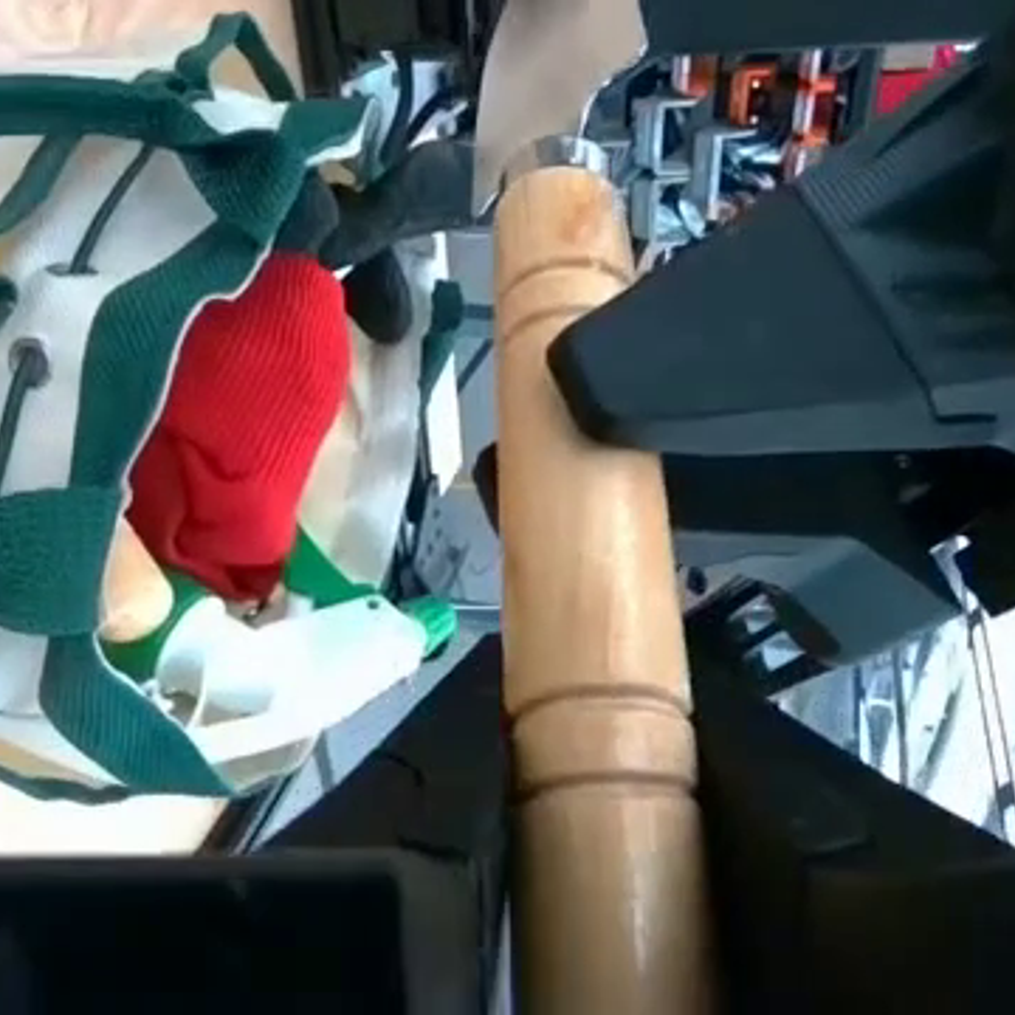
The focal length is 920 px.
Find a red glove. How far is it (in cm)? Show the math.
Location: (224, 466)
Endpoints: (189, 573), (301, 254)
Size in pixels = √((301 − 189)² + (573 − 254)²) = 338 px
Actual size ≈ 8.6 cm
Depth = focal length × actual size / size in pixels = 920 × 8.6 / 338 = 23.4 cm
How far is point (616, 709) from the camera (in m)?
0.08
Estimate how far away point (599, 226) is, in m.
0.10
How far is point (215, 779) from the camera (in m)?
0.21
